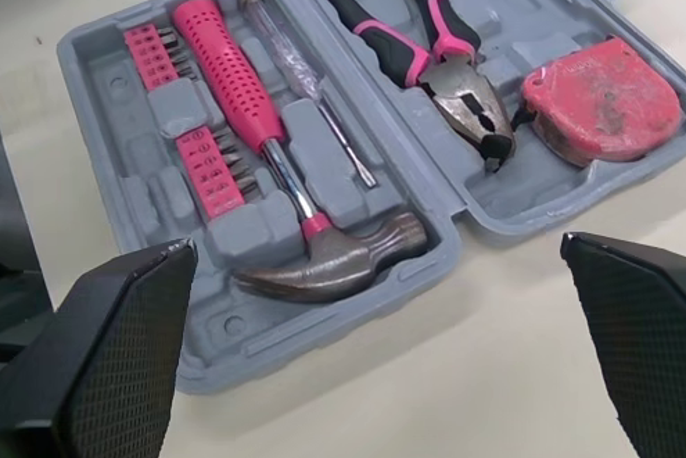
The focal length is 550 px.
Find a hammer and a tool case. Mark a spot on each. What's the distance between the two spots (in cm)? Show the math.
Hammer: pixel (344, 264), depth ~ 20.7 cm
Tool case: pixel (538, 7), depth ~ 28.4 cm
Difference in the image plane ~ 16.2 cm
Depth difference = 28.4 - 20.7 = 7.7 cm
Straight-line distance = sqrt(difference in the image plane**2 + depth difference**2) = sqrt(16.2**2 + 7.7**2) = 17.9 cm
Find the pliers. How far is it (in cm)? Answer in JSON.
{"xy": [464, 96], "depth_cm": 24.3}
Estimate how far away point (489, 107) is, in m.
0.24
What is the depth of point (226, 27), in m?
0.29
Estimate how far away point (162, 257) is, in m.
0.09
